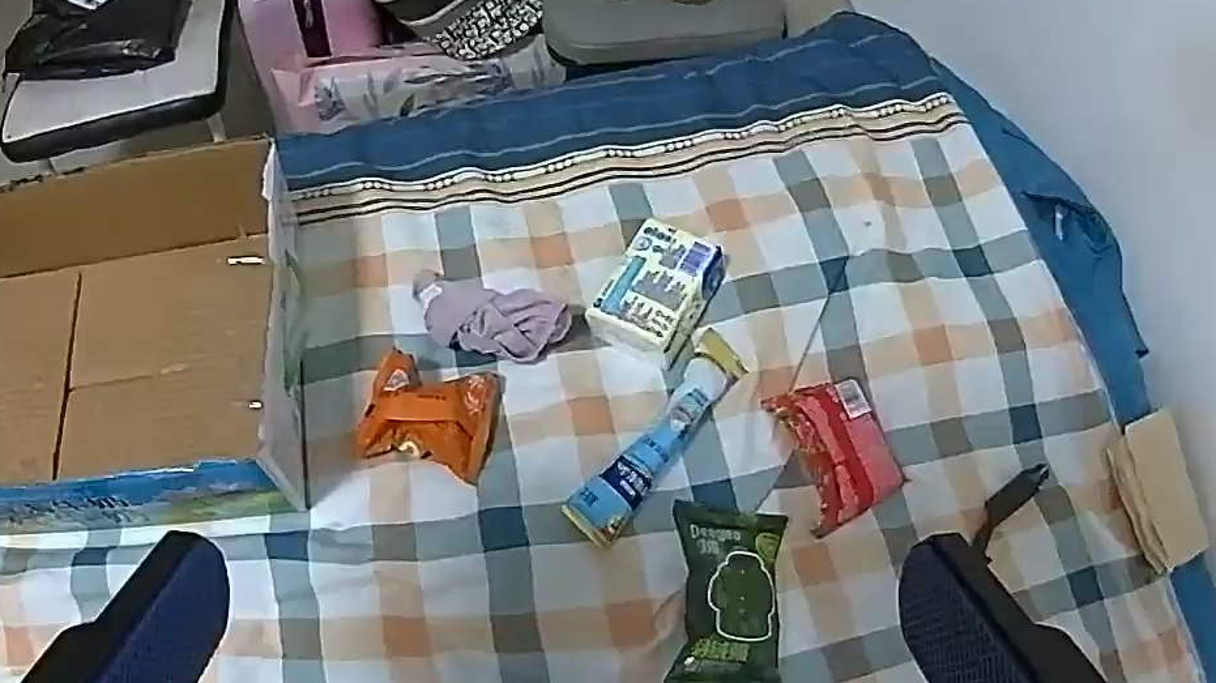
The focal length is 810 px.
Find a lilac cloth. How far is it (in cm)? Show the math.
Location: (507, 324)
Opposite edges: (423, 306), (566, 333)
Apparent size = √((566 − 423)² + (333 − 306)²) = 146 px
True size ≈ 10.8 cm
Distance from the camera = focal length × true size ÷ apparent size = 810 × 10.8 ÷ 146 = 59.9 cm
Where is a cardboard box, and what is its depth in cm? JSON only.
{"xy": [86, 354], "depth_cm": 56.8}
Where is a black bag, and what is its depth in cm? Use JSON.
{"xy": [94, 24], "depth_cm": 116.5}
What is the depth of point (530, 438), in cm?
54.8
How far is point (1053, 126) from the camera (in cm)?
68.3
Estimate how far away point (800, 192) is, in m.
0.64
